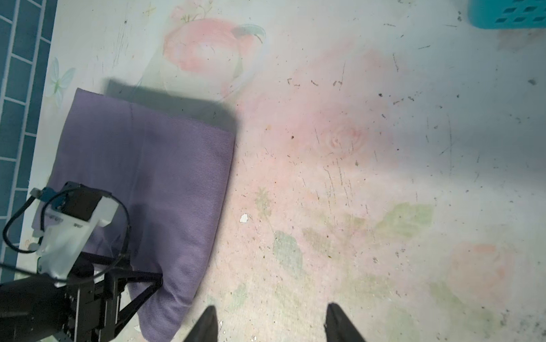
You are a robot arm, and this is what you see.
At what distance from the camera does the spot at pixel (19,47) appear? The spot at pixel (19,47) has a depth from the camera of 488 millimetres.
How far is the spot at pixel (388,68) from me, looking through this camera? The spot at pixel (388,68) appears at a camera distance of 230 millimetres.
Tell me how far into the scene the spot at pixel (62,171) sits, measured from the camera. The spot at pixel (62,171) appears at a camera distance of 384 millimetres.
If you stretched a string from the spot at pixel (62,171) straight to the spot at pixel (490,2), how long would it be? The distance separating the spot at pixel (62,171) and the spot at pixel (490,2) is roughly 571 millimetres.
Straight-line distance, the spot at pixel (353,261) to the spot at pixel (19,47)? From the spot at pixel (353,261) to the spot at pixel (19,47) it is 754 millimetres.
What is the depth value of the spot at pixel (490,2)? From the viewpoint of this photo, the spot at pixel (490,2) is 169 millimetres away.
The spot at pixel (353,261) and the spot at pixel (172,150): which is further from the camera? Checking the spot at pixel (353,261) against the spot at pixel (172,150), the farther from the camera turns out to be the spot at pixel (172,150).
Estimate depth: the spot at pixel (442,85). From the viewpoint of this photo, the spot at pixel (442,85) is 211 millimetres away.
